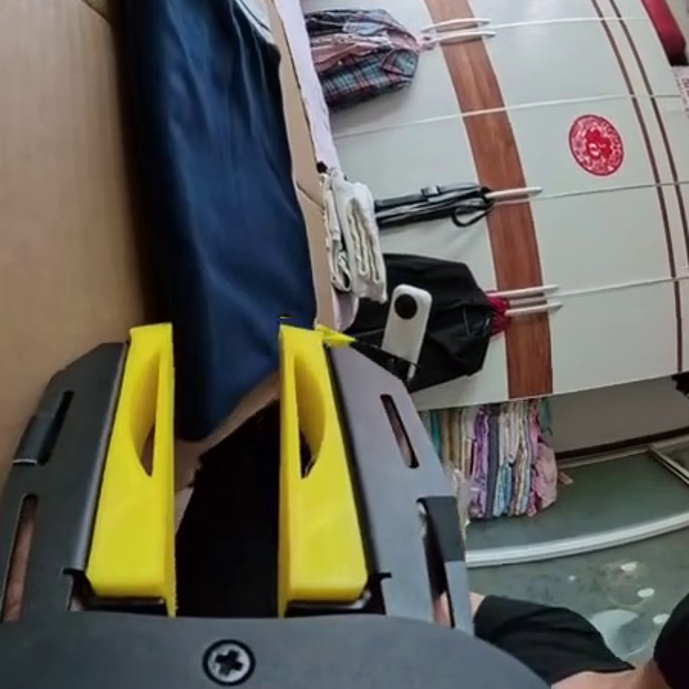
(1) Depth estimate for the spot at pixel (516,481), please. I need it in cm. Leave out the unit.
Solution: 293.3
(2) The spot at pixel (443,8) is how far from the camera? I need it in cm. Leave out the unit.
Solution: 258.4
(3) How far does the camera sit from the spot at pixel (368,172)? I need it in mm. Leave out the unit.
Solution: 2834
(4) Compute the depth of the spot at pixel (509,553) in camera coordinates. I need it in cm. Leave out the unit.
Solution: 251.7
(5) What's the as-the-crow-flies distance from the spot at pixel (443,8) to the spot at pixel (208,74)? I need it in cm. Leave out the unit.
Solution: 325.7
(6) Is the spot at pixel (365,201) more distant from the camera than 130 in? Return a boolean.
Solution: False
